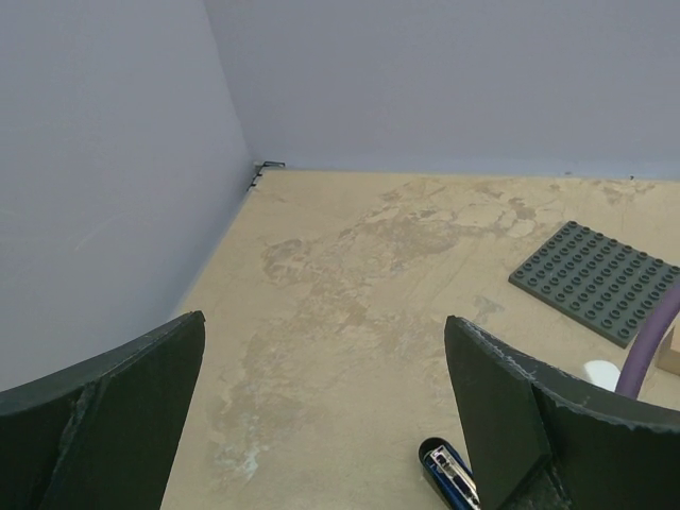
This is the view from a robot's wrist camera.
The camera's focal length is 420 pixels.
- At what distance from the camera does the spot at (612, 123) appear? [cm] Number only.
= 55.4
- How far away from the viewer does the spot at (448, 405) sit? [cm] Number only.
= 37.0
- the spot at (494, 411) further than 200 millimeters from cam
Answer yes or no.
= no
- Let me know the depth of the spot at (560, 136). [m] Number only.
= 0.582
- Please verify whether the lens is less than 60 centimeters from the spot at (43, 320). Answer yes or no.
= yes
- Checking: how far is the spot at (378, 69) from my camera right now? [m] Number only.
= 0.579
